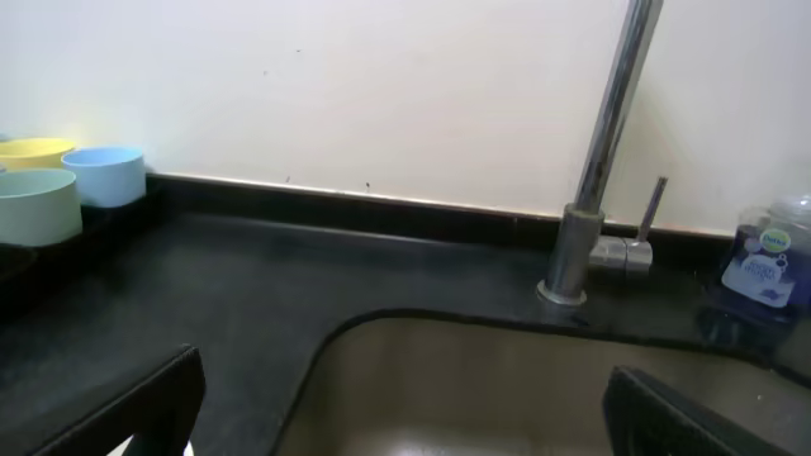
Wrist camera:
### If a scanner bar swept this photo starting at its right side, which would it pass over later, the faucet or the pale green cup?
the pale green cup

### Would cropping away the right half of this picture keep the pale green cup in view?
yes

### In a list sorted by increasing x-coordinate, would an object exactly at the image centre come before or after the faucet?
before

